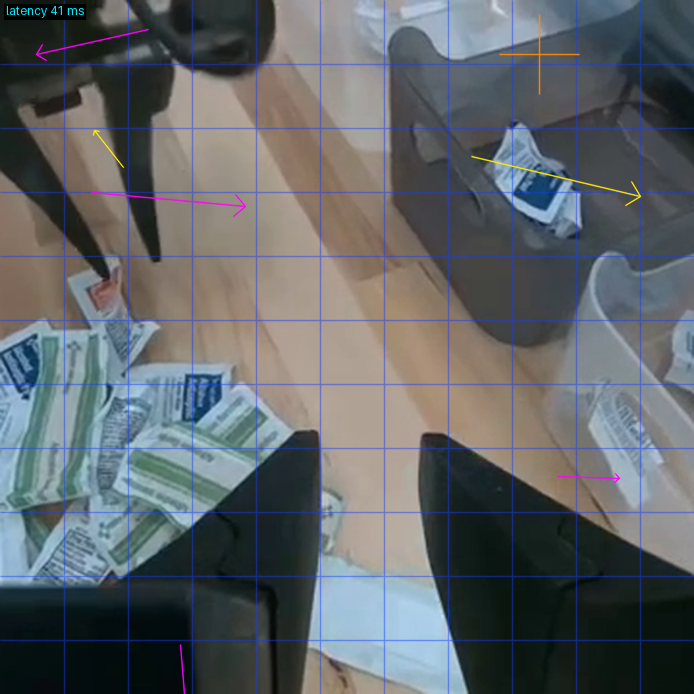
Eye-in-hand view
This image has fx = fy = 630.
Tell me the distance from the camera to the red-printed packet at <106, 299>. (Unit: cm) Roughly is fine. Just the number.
29
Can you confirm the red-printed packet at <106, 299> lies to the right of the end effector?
No.
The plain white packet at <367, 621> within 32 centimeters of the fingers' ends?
Yes.
